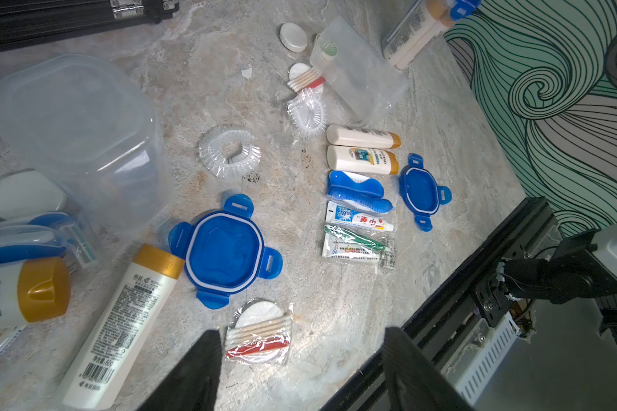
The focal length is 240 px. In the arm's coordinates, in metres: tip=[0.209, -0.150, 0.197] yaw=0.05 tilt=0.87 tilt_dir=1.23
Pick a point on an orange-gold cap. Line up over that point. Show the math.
Orange-gold cap: at (43, 279)
Going straight down, the gripper lands at: (229, 302)
Gap right in the image ≈ -0.136 m
Gap up in the image ≈ 0.021 m
Image right, in the arm's axes = (cos(yaw), sin(yaw)) = (cos(0.05), sin(0.05)) = (0.999, 0.050)
Image up, in the arm's axes = (-sin(yaw), cos(yaw)) = (-0.050, 0.999)
Move = gap right × image right + gap up × image up = -0.136 × (0.999, 0.050) + 0.021 × (-0.050, 0.999) = (-0.137, 0.014) m
Goal = tip + move = (0.209, -0.150) + (-0.137, 0.014) = (0.072, -0.136) m
Length of the move = √((-0.137)² + 0.014²) = 0.138 m
Already lined up (within 0.02 m)? 0.138 ≥ 0.02, so no
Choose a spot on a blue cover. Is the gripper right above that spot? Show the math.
Blue cover: at (220, 245)
Going straight down, the gripper lands at: (229, 302)
Gap right in the image ≈ -0.014 m
Gap up in the image ≈ 0.056 m
Image right, in the arm's axes = (cos(yaw), sin(yaw)) = (cos(0.05), sin(0.05)) = (0.999, 0.050)
Image up, in the arm's axes = (-sin(yaw), cos(yaw)) = (-0.050, 0.999)
Move = gap right × image right + gap up × image up = -0.014 × (0.999, 0.050) + 0.056 × (-0.050, 0.999) = (-0.017, 0.055) m
Goal = tip + move = (0.209, -0.150) + (-0.017, 0.055) = (0.192, -0.095) m
Length of the move = √((-0.017)² + 0.055²) = 0.058 m
Lined up (within 0.02 m)? 0.058 ≥ 0.02, so no
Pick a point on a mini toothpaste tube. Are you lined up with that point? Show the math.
Mini toothpaste tube: at (339, 214)
Going straight down, the gripper lands at: (229, 302)
Gap right in the image ≈ 0.143 m
Gap up in the image ≈ 0.104 m
Image right, in the arm's axes = (cos(yaw), sin(yaw)) = (cos(0.05), sin(0.05)) = (0.999, 0.050)
Image up, in the arm's axes = (-sin(yaw), cos(yaw)) = (-0.050, 0.999)
Move = gap right × image right + gap up × image up = 0.143 × (0.999, 0.050) + 0.104 × (-0.050, 0.999) = (0.138, 0.111) m
Goal = tip + move = (0.209, -0.150) + (0.138, 0.111) = (0.347, -0.039) m
Length of the move = √(0.138² + 0.111²) = 0.177 m
Lined up (within 0.02 m)? 0.177 ≥ 0.02, so no
